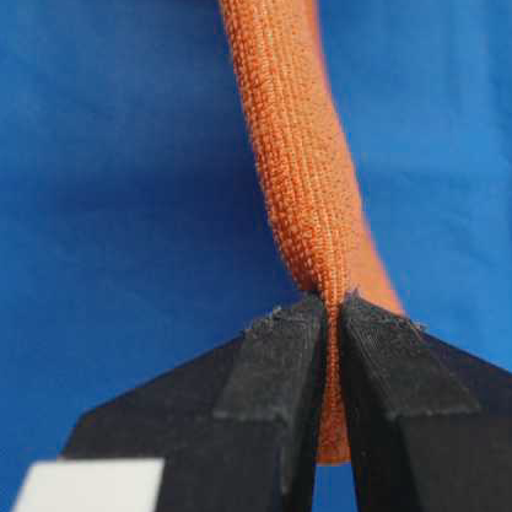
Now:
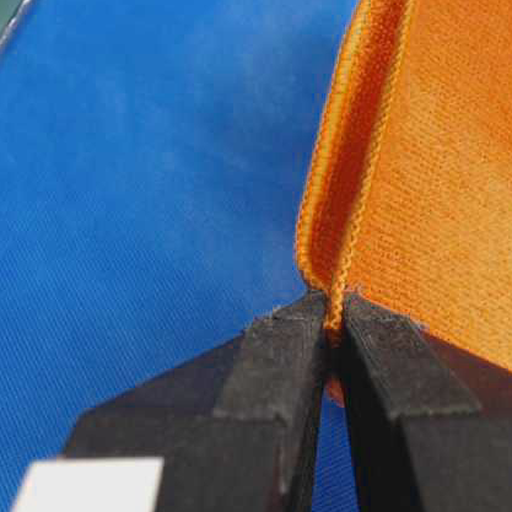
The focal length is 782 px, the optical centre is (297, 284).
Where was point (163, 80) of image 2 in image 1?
out of view
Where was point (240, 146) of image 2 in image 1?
out of view
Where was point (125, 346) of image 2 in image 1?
out of view
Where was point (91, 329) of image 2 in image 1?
out of view
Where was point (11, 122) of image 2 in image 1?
out of view
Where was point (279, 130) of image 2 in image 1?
out of view
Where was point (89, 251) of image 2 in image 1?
out of view
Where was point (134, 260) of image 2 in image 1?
out of view
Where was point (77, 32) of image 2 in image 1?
out of view
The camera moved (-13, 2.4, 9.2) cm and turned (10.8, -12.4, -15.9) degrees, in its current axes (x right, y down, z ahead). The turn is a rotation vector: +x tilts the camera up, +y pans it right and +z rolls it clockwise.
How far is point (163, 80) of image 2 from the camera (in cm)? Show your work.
Match in image 1: out of view, so can't triangulate
Depth: about 30.6 cm
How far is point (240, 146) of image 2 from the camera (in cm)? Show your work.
Match in image 1: out of view, so can't triangulate
Depth: about 28.9 cm
